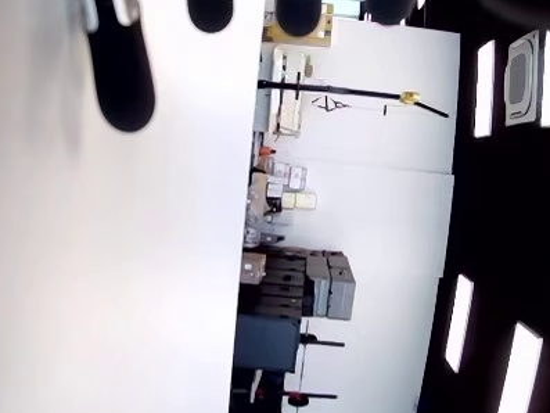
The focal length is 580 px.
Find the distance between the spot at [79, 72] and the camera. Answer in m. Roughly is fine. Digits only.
0.14
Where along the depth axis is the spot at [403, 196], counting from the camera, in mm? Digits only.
3958
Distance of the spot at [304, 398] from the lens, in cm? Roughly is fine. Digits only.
423
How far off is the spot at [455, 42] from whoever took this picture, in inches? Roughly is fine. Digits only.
148
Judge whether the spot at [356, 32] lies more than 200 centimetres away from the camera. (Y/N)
Y
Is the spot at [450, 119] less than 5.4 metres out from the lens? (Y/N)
Y
